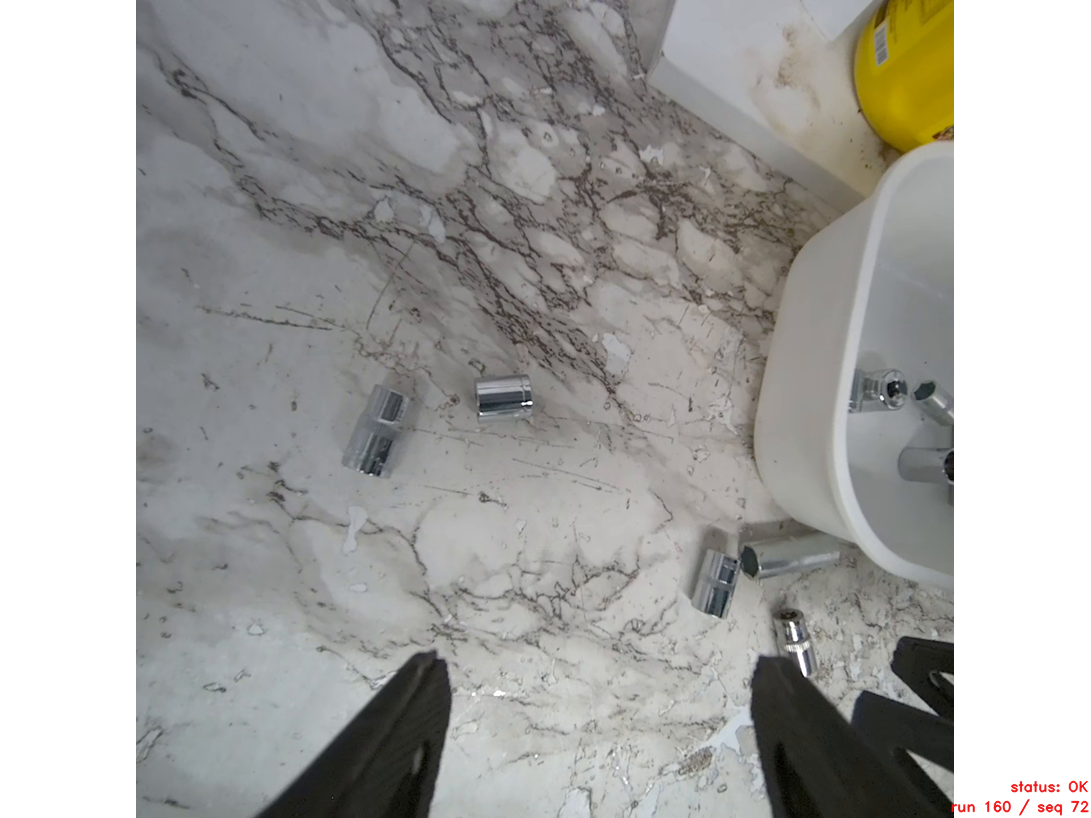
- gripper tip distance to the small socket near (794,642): 16.8 cm
